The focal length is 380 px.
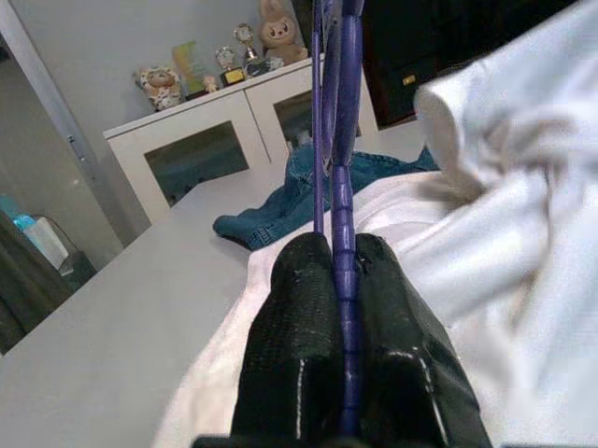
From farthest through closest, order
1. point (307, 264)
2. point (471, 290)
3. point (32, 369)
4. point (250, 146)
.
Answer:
point (250, 146), point (32, 369), point (471, 290), point (307, 264)

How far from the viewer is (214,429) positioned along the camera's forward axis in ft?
0.69

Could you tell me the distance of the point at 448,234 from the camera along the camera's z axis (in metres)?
0.17

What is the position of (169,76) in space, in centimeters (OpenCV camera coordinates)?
(-42.4, -47.5, 120.7)

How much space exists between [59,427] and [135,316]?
0.13 meters

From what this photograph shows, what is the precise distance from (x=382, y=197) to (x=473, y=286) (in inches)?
5.60

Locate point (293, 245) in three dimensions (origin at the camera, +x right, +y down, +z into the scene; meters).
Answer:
(-0.002, 0.005, 0.083)

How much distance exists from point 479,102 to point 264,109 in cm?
91.0

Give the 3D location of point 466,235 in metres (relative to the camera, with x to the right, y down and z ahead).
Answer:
(0.072, 0.005, 0.166)

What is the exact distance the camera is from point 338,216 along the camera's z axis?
85 mm

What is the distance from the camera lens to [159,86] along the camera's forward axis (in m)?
1.20

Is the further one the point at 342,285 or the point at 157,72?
the point at 157,72

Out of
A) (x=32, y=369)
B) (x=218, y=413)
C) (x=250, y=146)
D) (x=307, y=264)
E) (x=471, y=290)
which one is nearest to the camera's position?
(x=307, y=264)

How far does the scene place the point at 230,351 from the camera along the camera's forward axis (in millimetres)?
267

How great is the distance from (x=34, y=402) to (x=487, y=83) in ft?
1.31

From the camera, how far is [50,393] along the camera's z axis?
1.031 ft

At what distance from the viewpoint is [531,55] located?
18.3 cm

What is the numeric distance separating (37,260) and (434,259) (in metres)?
1.25

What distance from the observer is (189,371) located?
0.27 metres

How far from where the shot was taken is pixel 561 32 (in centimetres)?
18.0

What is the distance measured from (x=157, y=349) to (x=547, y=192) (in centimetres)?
30.0

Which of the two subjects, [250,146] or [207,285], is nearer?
[207,285]

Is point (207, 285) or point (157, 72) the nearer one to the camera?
point (207, 285)
